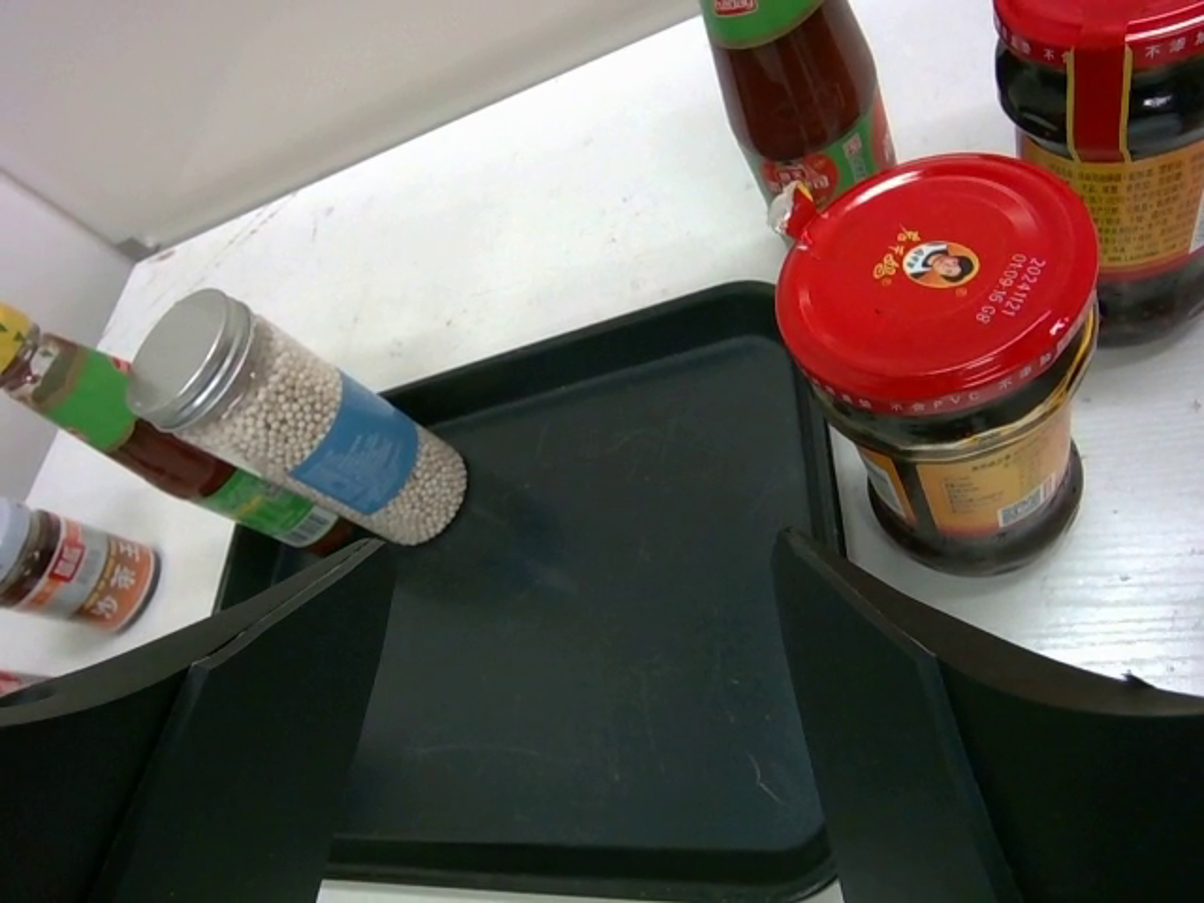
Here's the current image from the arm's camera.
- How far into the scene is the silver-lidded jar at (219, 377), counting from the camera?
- Looks like 272 millimetres.
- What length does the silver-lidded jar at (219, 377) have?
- 155 millimetres.
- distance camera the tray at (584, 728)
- 296 millimetres from the camera.
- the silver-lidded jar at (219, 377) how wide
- Something like 54 millimetres.
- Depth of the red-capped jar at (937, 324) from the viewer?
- Looks like 153 millimetres.
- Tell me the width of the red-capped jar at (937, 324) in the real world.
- 63 millimetres, roughly.
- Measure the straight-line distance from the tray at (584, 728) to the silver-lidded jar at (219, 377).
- 195 millimetres or so.
